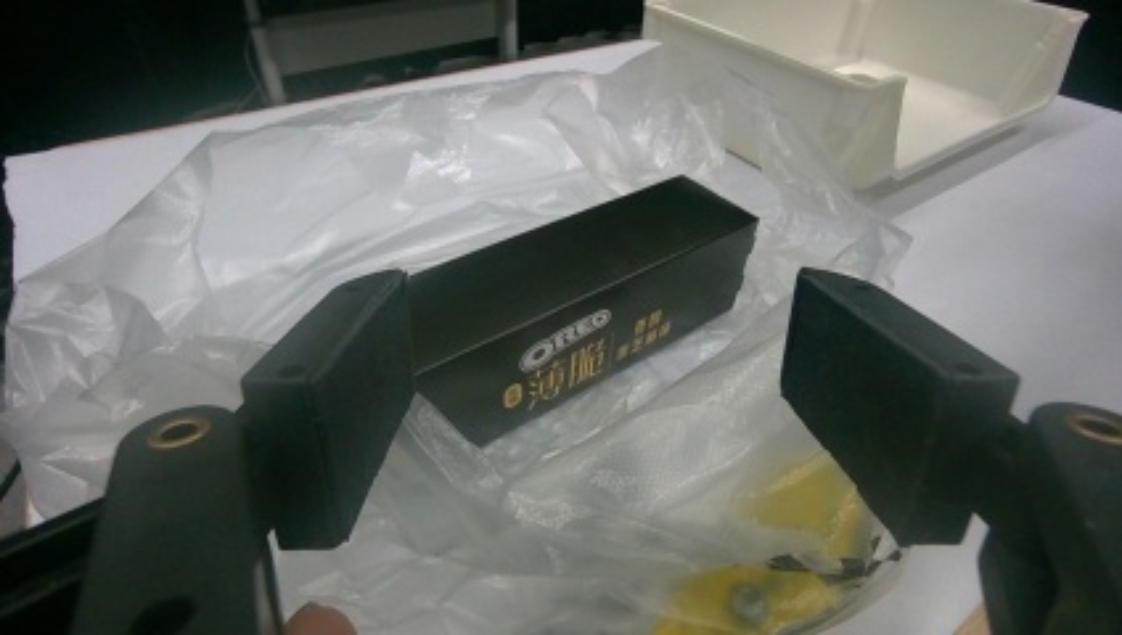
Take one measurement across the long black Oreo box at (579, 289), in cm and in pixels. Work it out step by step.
Physical size ≈ 6.6 cm
Opposite edges: (548, 226), (618, 366)
Apparent size = √((618 - 548)² + (366 - 226)²) = 157 px
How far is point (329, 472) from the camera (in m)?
0.076
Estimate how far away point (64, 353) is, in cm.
14.6
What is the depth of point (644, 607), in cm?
16.6
